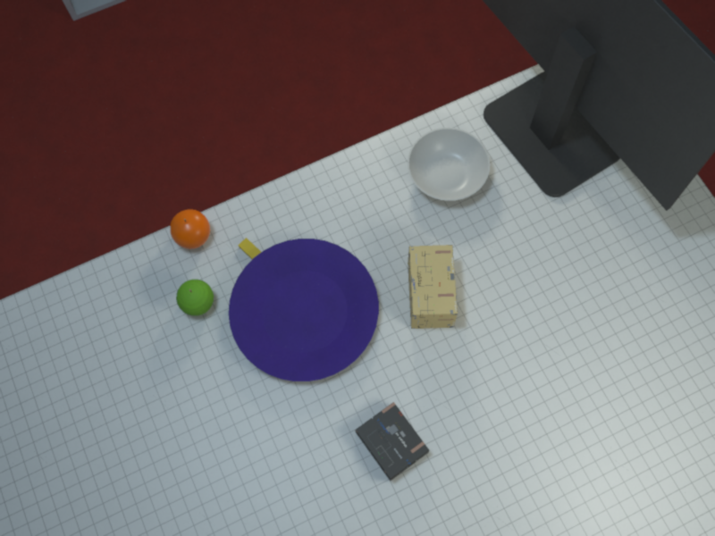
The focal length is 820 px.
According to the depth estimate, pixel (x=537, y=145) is 1.45 m from the camera.
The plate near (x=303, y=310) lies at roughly 1.36 m from the camera.
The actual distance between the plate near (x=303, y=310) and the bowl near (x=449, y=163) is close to 0.37 m.
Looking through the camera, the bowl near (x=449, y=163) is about 1.45 m away.
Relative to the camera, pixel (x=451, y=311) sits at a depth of 1.28 m.
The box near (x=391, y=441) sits 1.25 m from the camera.
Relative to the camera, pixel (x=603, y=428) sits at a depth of 1.28 m.
